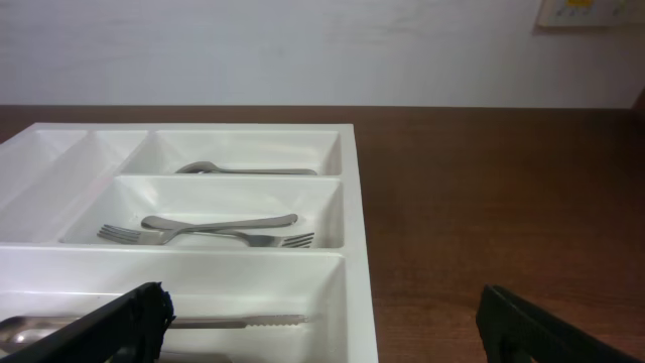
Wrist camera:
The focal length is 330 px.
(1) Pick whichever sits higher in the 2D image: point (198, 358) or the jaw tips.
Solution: the jaw tips
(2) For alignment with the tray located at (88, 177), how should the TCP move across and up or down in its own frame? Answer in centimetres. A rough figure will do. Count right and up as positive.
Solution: -29, -9
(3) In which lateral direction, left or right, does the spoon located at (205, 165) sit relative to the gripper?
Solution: left
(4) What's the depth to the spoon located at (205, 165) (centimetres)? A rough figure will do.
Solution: 42
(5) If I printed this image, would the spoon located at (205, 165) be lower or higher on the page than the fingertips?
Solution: higher
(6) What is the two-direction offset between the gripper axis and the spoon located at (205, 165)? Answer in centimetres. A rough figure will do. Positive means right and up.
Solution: -15, -9
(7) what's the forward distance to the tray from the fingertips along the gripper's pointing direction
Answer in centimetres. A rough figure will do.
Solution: 29
